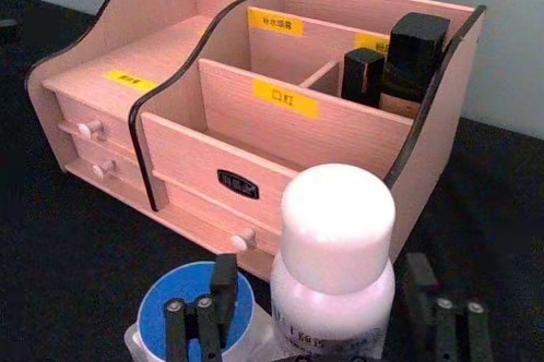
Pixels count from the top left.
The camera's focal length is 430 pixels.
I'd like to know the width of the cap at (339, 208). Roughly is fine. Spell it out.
thirty-two millimetres
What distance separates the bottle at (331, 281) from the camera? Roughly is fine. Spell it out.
one hundred twenty-eight millimetres
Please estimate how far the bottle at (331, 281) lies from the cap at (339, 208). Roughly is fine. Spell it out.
twenty-three millimetres
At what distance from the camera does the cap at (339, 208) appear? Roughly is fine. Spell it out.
one hundred twenty-five millimetres
